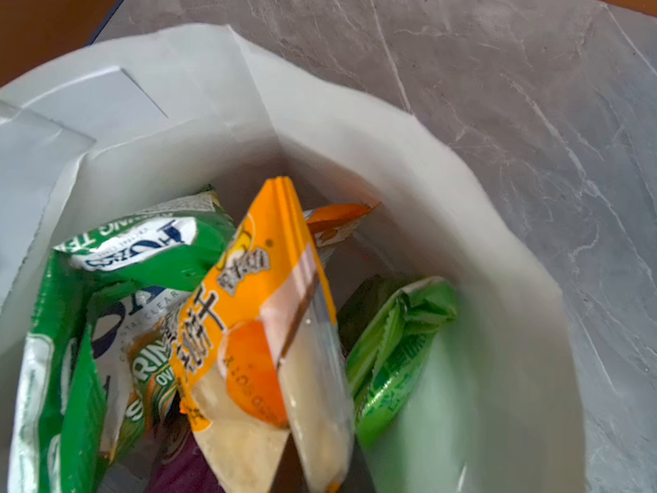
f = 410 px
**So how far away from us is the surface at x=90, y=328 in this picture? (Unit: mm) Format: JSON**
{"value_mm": 134}

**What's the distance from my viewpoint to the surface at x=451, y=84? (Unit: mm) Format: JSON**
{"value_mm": 422}

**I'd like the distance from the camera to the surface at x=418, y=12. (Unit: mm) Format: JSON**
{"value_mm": 448}

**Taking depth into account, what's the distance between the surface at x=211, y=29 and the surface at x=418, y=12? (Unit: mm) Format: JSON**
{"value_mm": 411}

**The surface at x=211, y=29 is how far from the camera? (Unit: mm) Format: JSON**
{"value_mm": 111}

